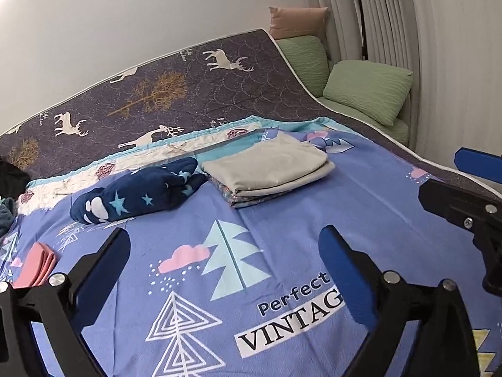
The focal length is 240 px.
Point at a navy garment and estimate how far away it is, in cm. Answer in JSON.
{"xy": [137, 192], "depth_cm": 48.4}
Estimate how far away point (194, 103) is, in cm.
115.4
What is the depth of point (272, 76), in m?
1.221
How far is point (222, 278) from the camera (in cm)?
30.7
